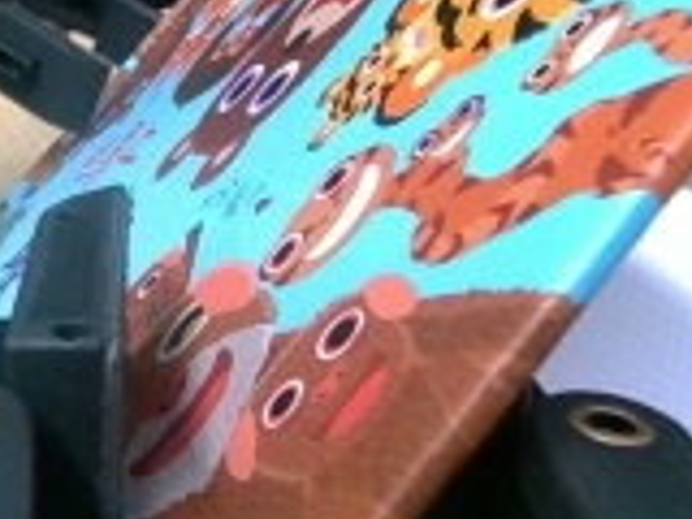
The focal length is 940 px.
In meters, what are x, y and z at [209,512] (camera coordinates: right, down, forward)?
(-0.012, 0.021, 0.080)

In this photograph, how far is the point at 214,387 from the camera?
0.306 feet

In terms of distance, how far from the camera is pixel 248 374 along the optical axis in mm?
90

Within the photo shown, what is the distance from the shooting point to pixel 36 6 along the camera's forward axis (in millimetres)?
319

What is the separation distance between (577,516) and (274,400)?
27 mm

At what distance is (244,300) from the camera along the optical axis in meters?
0.101

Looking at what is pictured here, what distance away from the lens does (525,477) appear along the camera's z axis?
7.7cm

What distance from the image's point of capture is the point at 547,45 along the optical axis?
3.58 inches

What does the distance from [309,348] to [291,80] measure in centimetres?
9.2

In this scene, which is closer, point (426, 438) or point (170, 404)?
point (426, 438)

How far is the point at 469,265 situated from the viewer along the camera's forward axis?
0.255 ft

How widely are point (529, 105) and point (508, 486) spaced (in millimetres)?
32

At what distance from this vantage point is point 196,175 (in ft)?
0.559

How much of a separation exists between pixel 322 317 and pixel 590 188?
2.6 cm

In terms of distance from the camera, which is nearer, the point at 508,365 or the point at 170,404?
the point at 508,365

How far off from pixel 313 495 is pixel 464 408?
14 mm

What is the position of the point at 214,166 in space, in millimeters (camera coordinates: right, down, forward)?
(-24, -17, 168)

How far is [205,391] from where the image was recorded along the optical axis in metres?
0.093

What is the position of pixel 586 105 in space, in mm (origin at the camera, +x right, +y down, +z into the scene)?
(18, -12, 81)

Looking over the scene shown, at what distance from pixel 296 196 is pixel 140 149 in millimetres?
111
